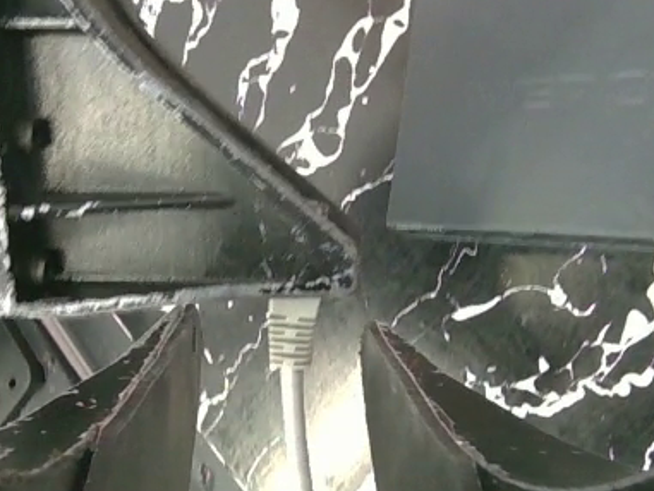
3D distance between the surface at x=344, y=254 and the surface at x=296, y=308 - 1.9 cm
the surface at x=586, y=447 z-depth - 23.5 cm
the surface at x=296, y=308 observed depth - 16.6 cm
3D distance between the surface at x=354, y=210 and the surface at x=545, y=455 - 22.1 cm
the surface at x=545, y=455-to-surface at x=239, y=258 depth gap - 7.8 cm
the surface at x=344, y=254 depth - 15.7 cm
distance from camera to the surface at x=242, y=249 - 15.3 cm
